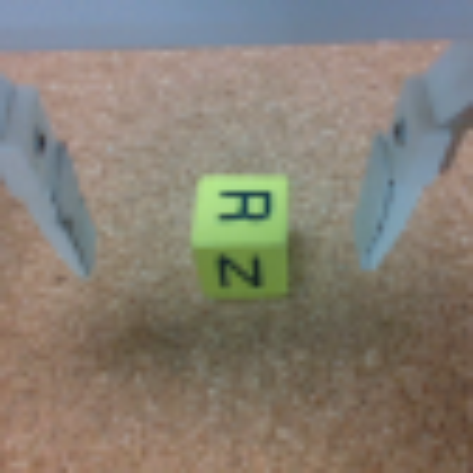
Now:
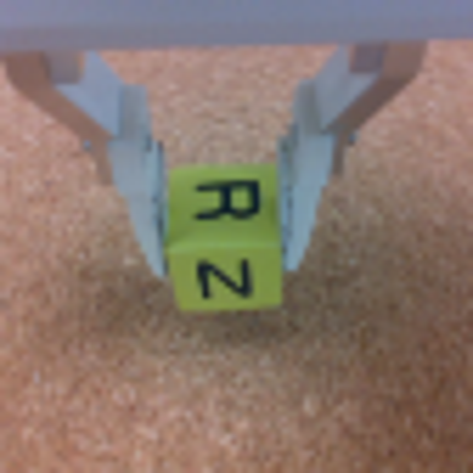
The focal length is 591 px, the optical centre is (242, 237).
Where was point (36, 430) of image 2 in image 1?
[124, 304]
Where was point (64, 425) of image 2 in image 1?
[148, 307]
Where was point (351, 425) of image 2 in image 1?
[411, 392]
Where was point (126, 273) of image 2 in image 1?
hidden
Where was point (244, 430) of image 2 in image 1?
[302, 362]
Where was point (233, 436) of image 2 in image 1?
[290, 364]
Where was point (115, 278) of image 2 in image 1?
hidden
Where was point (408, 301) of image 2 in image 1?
out of view
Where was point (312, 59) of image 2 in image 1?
out of view
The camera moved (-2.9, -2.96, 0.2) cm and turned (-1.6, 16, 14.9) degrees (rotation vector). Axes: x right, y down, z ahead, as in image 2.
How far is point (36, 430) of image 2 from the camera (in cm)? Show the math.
Same point in image 1: (124, 304)
Lens distortion: small
With the camera's turn undone = (124, 304) rotated by (1.6, -16, -14.9) degrees = (-38, 347)
Disparity in y = 347 − 430 = -83 px
Pixels from centre = 347 − 237 = 110 px
Depth = (focal length × move down − pixels from centre × move ahead) ÷ disparity = (591 × (-2.96) − 110 × 0.2) ÷ (-83) = (-1749.36 − 22) ÷ (-83) = -1771.36 ÷ (-83) = 21.3 cm
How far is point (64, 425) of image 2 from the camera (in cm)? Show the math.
Same point in image 1: (148, 307)
Lens distortion: small
With the camera's turn undone = (148, 307) rotated by (1.6, -16, -14.9) degrees = (-10, 342)
Disparity in y = 342 − 425 = -83 px
Pixels from centre = 342 − 237 = 105 px
Depth = (focal length × move down − pixels from centre × move ahead) ÷ disparity = (591 × (-2.96) − 105 × 0.2) ÷ (-83) = (-1749.36 − 21) ÷ (-83) = -1770.36 ÷ (-83) = 21.3 cm
